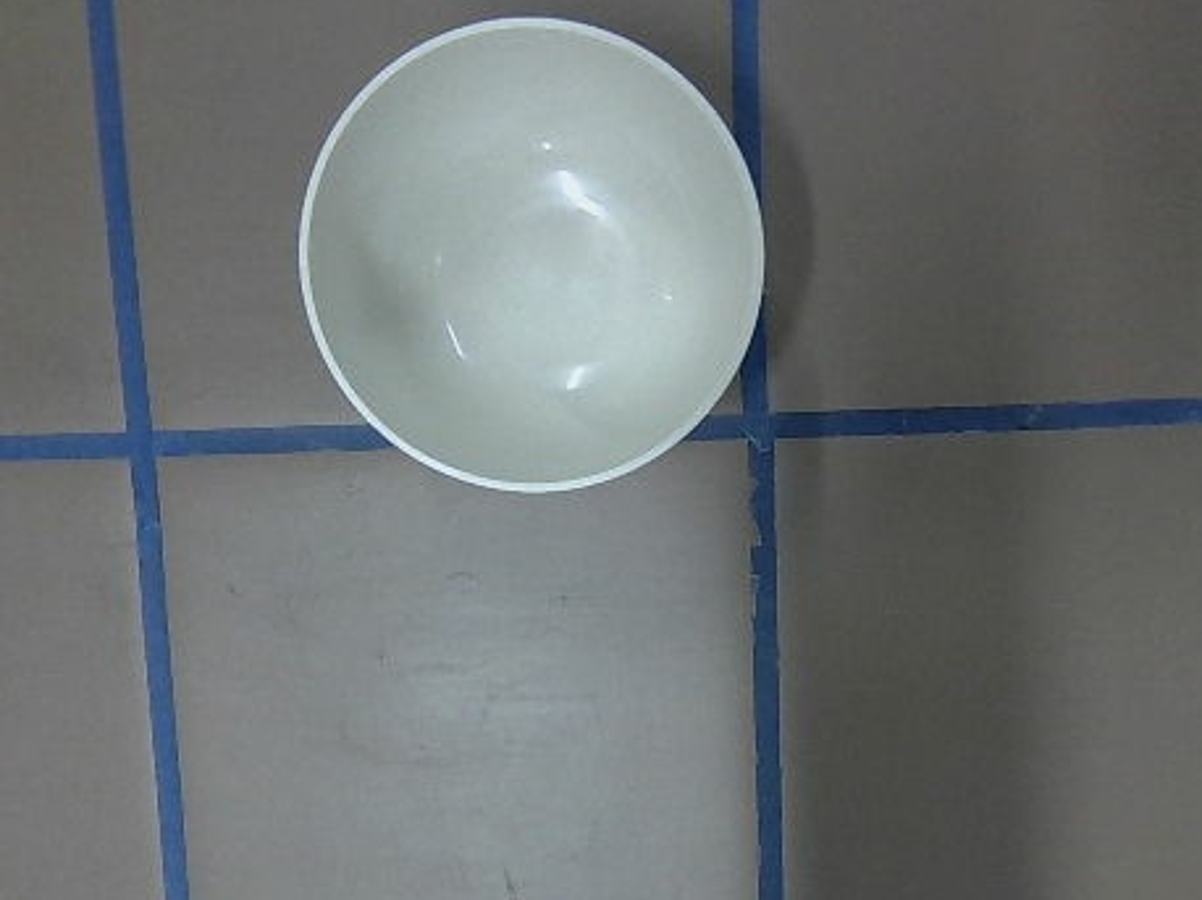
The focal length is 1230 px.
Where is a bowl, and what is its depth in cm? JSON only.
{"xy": [531, 247], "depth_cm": 46.5}
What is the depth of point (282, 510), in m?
0.485
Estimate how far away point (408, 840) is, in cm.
50.5
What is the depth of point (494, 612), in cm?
48.9
